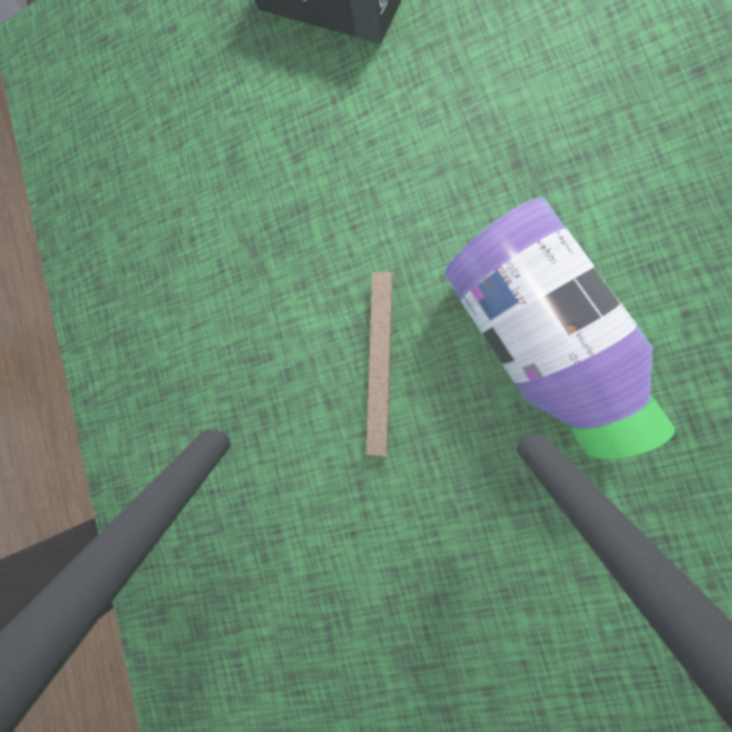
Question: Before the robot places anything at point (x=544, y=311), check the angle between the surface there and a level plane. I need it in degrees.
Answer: 20°

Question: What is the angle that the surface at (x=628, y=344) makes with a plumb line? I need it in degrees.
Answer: 69°

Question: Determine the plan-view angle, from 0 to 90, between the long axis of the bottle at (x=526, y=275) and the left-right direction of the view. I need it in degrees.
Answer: 59°

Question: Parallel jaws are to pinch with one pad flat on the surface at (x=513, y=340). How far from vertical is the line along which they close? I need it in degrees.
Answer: 57°

